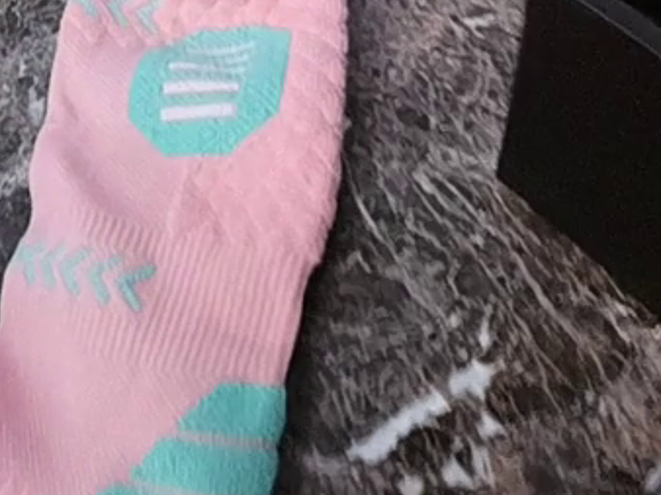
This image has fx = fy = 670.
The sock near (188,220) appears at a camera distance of 6 inches.
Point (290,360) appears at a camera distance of 6 inches.
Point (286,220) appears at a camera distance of 6 inches.
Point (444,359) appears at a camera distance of 6 inches.
